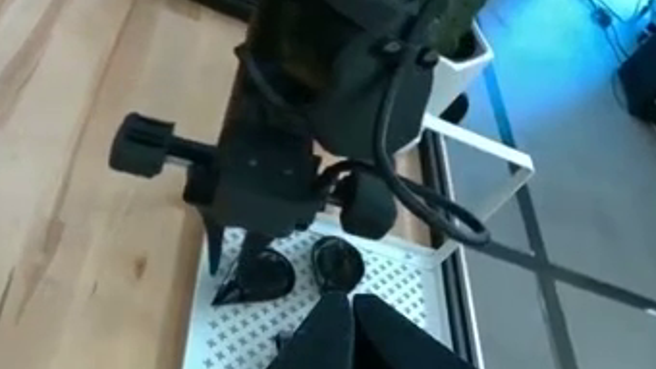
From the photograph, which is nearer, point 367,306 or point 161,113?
point 367,306

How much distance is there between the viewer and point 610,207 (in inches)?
109.40

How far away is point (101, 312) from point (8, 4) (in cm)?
32.9

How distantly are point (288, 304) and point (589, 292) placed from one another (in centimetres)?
206.7

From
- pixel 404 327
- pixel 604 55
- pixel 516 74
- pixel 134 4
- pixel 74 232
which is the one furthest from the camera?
pixel 604 55

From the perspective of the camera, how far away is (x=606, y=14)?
4.275 metres

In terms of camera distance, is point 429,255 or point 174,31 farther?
point 174,31

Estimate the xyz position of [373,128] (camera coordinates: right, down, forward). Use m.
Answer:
(0.022, -0.027, 0.314)

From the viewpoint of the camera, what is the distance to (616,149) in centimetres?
319.6

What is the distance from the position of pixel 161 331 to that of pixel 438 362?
1.297 ft

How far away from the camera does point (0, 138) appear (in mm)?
483

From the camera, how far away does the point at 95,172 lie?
50.4 cm

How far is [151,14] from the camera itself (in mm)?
672

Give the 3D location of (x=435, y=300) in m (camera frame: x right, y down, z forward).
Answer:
(0.100, 0.109, 0.588)

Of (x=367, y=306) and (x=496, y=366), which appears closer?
(x=367, y=306)

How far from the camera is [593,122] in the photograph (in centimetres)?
327.9

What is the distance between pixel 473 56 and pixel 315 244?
26.1 centimetres

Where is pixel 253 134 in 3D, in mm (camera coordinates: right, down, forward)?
(-44, -29, 367)

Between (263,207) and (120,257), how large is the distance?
16.8cm

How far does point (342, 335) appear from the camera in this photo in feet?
0.284

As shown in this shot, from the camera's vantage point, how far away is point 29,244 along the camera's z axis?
1.429 ft

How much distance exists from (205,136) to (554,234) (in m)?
2.102

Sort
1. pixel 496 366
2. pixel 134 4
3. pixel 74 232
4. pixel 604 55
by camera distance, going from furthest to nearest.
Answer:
pixel 604 55, pixel 496 366, pixel 134 4, pixel 74 232
